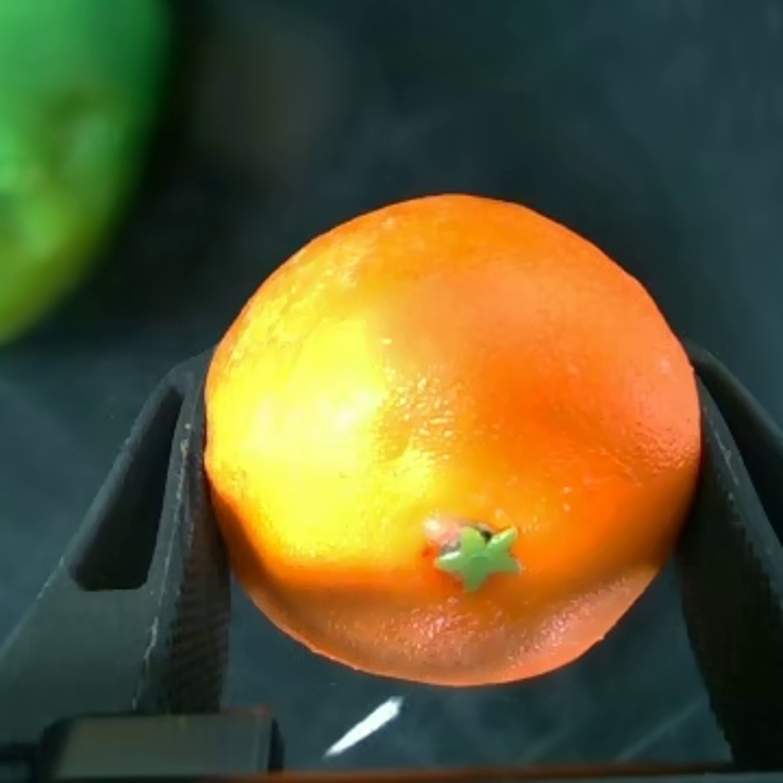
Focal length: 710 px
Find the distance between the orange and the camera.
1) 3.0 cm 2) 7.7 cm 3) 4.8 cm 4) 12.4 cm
2
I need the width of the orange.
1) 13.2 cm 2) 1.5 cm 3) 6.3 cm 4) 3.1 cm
3
